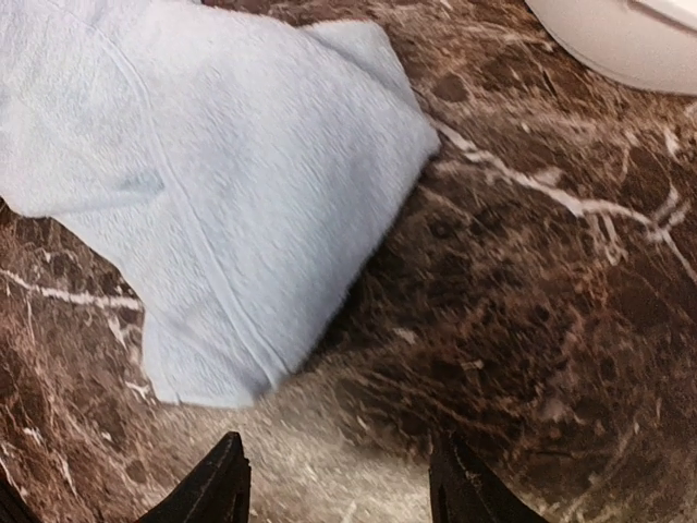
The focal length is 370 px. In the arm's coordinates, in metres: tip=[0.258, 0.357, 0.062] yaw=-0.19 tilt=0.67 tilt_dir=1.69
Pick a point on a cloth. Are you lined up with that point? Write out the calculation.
Cloth: at (235, 155)
Where the gripper would land if lowered straight down: (369, 413)
Gap right in the picture ≈ -0.039 m
Gap up in the picture ≈ 0.094 m
Picture right, in the arm's axes = (cos(yaw), sin(yaw)) = (cos(-0.19), sin(-0.19)) = (0.982, -0.189)
Picture up, in the arm's axes = (-sin(yaw), cos(yaw)) = (0.189, 0.982)
Move = gap right × picture right + gap up × picture up = -0.039 × (0.982, -0.189) + 0.094 × (0.189, 0.982) = (-0.021, 0.100) m
Target = tip + move = (0.258, 0.357) + (-0.021, 0.100) = (0.237, 0.457) m
Length of the move = √((-0.021)² + 0.100²) = 0.102 m
Lined up (within 0.02 m)? 0.102 ≥ 0.02, so no
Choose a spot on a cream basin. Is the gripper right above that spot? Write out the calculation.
Cream basin: at (625, 46)
Where the gripper would land if lowered straight down: (369, 413)
Gap right in the picture ≈ 0.134 m
Gap up in the picture ≈ 0.156 m
Picture right, in the arm's axes = (cos(yaw), sin(yaw)) = (cos(-0.19), sin(-0.19)) = (0.982, -0.189)
Picture up, in the arm's axes = (-sin(yaw), cos(yaw)) = (0.189, 0.982)
Move = gap right × picture right + gap up × picture up = 0.134 × (0.982, -0.189) + 0.156 × (0.189, 0.982) = (0.161, 0.128) m
Target = tip + move = (0.258, 0.357) + (0.161, 0.128) = (0.419, 0.485) m
Length of the move = √(0.161² + 0.128²) = 0.206 m
Lined up (within 0.02 m)? 0.206 ≥ 0.02, so no
